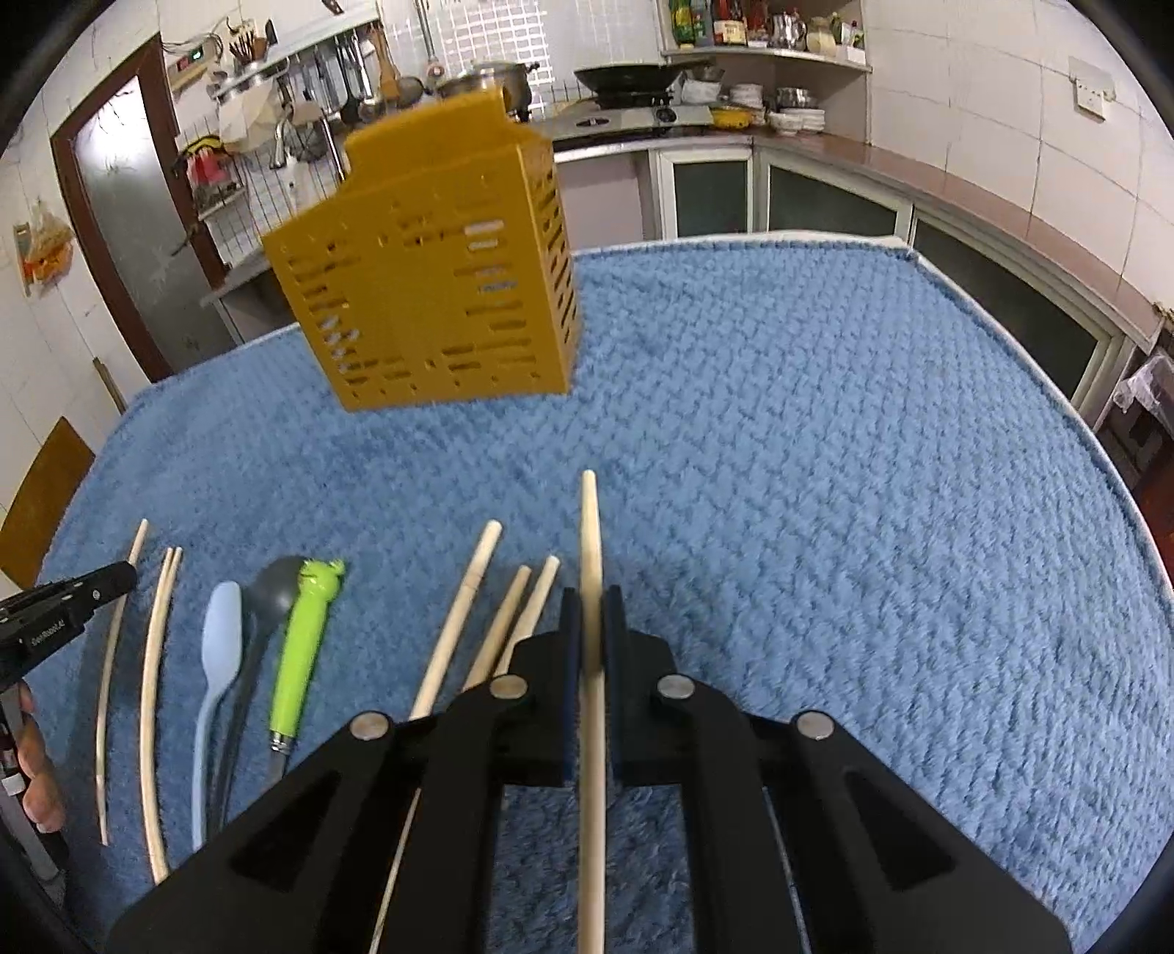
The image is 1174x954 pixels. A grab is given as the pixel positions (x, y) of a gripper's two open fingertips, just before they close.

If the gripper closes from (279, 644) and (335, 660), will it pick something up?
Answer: Yes

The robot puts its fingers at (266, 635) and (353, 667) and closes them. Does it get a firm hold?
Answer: Yes

